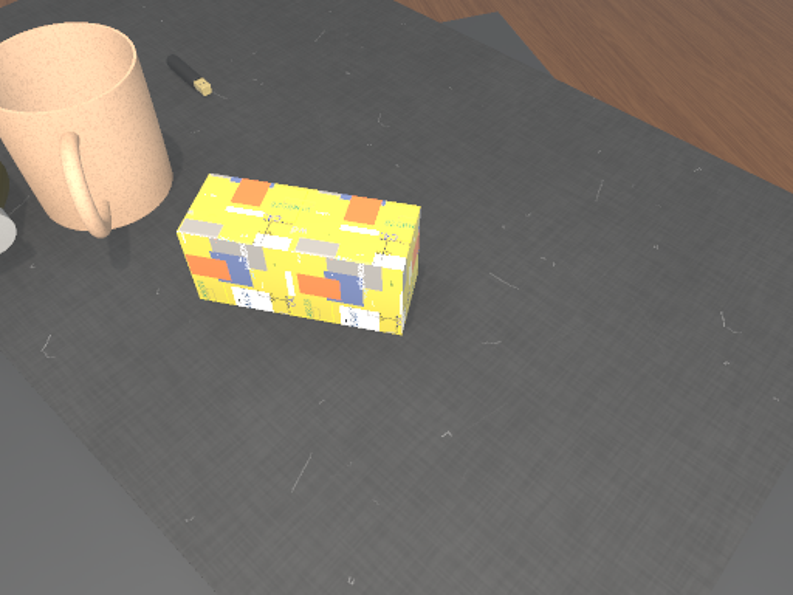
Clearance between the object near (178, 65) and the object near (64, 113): 6.4 centimeters
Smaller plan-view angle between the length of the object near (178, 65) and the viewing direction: 42 degrees
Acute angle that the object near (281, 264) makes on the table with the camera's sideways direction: 12 degrees
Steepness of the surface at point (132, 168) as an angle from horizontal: 88 degrees
